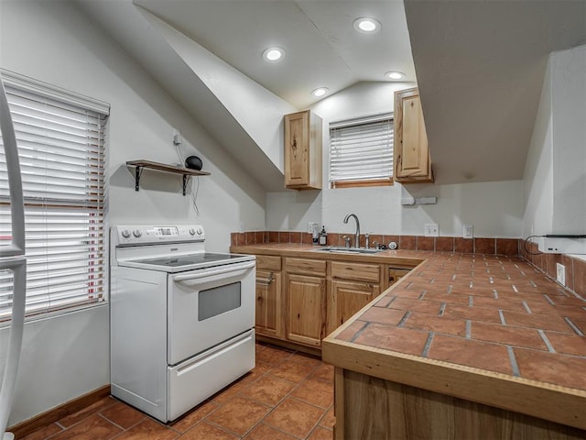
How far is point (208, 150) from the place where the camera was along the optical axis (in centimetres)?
283

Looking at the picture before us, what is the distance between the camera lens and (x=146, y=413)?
6.22 ft

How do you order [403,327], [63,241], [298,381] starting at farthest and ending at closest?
1. [298,381]
2. [63,241]
3. [403,327]

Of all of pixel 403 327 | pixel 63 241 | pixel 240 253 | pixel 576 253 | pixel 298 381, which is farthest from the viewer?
pixel 240 253

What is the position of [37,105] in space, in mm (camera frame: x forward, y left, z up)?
(1786, 1443, 643)

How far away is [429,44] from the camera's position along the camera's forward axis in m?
1.39

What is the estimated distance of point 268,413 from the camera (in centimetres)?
190

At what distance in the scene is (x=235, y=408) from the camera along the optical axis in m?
1.96

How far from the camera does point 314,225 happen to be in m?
3.28

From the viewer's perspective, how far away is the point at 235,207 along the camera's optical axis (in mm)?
3137

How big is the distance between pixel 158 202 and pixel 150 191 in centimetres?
11

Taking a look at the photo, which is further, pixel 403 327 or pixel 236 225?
pixel 236 225

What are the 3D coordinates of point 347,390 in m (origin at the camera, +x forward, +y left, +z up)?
(0.73, -0.13, -0.40)

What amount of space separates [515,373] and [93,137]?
239cm

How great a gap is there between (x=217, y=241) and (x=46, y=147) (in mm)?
1457

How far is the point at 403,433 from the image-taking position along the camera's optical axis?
0.68 meters

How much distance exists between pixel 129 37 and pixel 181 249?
1.51m

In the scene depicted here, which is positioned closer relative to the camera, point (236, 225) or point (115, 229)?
point (115, 229)

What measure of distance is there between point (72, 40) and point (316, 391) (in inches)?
107

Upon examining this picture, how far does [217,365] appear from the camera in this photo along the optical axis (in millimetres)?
2104

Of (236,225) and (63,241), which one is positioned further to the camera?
(236,225)

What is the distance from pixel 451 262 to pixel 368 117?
1.64 metres

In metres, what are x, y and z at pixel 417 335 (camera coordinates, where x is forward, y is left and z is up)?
(0.76, -0.30, -0.28)
